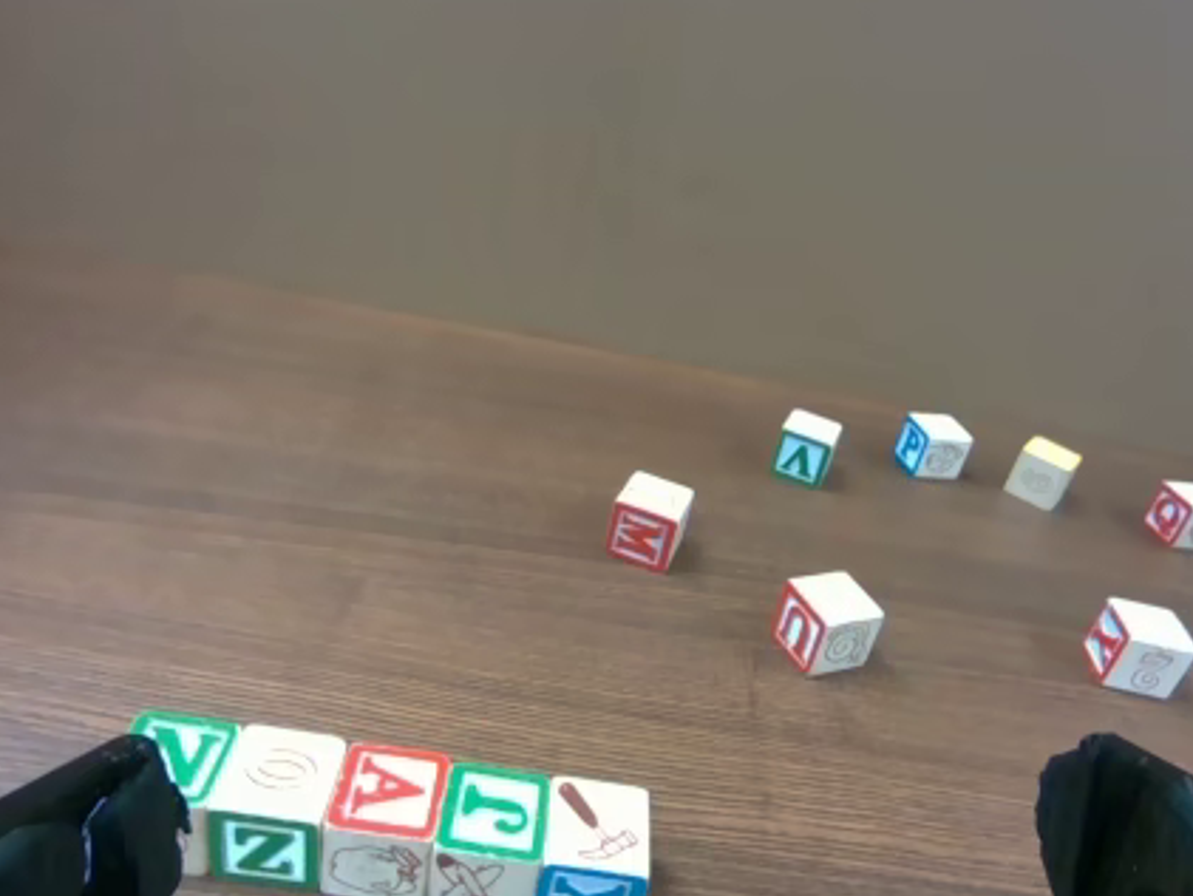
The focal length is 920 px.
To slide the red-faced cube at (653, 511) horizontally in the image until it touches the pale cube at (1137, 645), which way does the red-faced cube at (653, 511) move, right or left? right
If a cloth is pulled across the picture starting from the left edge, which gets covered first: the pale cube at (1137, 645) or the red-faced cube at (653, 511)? the red-faced cube
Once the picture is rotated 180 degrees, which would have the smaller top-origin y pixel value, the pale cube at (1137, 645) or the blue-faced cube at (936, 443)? the pale cube
